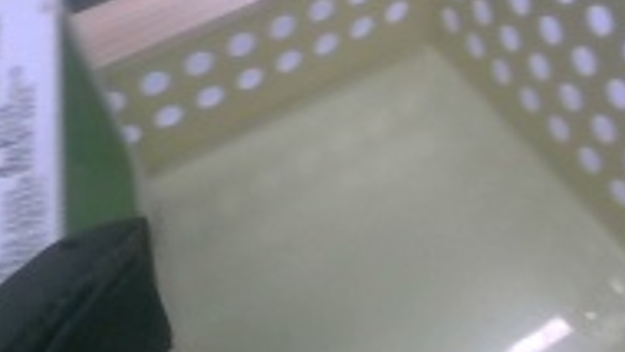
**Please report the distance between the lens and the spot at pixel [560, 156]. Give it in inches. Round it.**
~9 in

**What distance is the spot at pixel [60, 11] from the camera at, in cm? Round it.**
~17 cm

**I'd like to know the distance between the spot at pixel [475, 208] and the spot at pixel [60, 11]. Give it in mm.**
~138 mm

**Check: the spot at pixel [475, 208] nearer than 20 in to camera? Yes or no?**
yes

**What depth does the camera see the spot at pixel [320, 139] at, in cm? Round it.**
~26 cm

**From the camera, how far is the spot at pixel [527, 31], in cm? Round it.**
~22 cm

